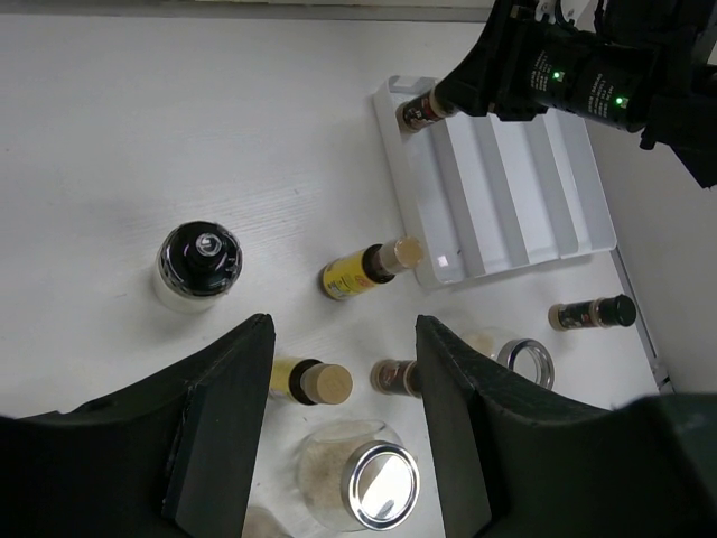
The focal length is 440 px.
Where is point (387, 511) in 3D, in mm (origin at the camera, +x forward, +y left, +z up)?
(359, -21, -195)

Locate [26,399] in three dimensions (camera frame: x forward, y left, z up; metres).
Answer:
(0.347, 0.268, -0.099)

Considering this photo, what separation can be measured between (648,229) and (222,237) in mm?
710

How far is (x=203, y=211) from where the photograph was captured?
0.435 metres

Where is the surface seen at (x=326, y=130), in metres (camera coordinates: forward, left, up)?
(0.516, 0.041, 0.170)

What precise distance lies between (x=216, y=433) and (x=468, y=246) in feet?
1.653

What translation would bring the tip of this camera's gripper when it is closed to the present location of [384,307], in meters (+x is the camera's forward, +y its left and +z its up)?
(0.360, -0.033, -0.021)

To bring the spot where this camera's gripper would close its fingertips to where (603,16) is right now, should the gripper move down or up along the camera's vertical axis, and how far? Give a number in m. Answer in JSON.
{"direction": "up", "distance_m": 0.202}

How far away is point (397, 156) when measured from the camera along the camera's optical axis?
0.528 metres

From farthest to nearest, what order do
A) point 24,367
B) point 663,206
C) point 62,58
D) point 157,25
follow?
point 663,206 > point 157,25 > point 62,58 > point 24,367

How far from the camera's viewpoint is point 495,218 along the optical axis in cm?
60.7

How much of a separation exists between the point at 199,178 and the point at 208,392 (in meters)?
0.396

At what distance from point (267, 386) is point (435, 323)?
5.7 centimetres

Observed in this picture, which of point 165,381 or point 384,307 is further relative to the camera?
point 384,307

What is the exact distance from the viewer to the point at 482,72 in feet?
1.297

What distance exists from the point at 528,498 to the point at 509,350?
0.418 meters

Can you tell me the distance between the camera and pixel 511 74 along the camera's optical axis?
38.0 centimetres

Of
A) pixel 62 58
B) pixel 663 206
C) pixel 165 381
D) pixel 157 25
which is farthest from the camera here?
pixel 663 206

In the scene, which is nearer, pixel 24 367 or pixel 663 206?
pixel 24 367

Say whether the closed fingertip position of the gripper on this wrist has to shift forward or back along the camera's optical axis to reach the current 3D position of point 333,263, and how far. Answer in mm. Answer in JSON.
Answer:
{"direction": "forward", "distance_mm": 303}

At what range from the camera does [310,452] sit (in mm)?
408

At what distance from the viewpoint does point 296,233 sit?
18.73 inches

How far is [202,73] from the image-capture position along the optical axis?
0.459 meters

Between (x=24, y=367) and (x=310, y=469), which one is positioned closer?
(x=24, y=367)

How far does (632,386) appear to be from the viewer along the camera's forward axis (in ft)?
2.241

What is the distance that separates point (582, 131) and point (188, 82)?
57.8cm

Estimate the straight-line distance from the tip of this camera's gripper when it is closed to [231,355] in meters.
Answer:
0.052
